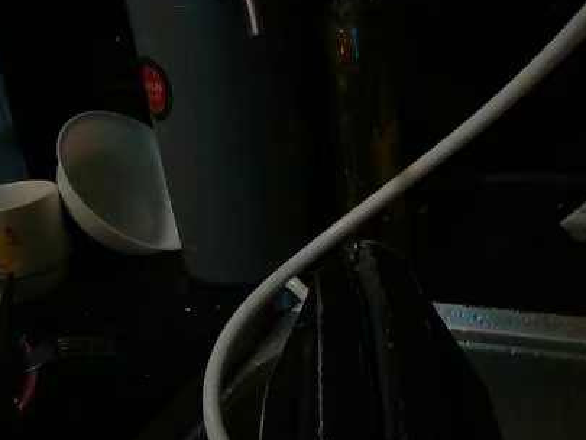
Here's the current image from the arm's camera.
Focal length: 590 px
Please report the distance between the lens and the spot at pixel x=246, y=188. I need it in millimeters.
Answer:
422
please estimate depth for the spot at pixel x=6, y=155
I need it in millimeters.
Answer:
570
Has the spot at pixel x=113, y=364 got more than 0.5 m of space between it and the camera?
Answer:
nope
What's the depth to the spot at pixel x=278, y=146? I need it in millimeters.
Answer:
420
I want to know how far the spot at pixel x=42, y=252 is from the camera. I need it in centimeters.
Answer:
46.2
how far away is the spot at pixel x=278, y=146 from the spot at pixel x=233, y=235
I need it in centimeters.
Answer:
7.4
